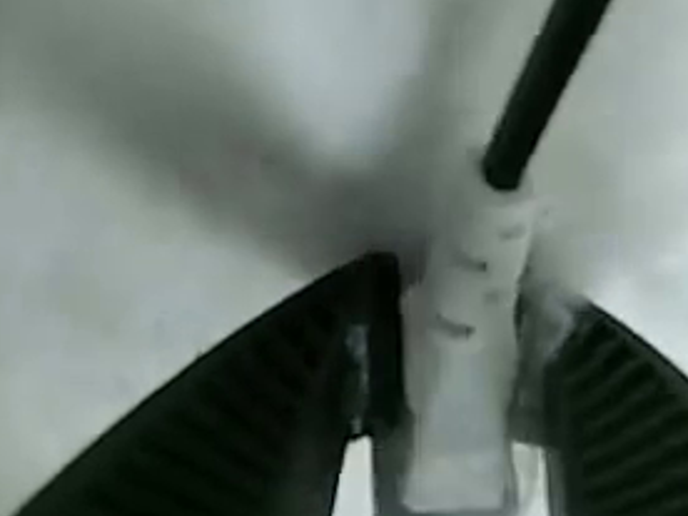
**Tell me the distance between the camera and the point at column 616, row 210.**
108 mm

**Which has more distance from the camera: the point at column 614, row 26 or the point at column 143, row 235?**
the point at column 143, row 235

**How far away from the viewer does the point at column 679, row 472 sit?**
97 mm

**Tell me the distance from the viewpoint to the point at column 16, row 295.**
135 mm

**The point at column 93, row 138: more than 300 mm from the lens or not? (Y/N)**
N

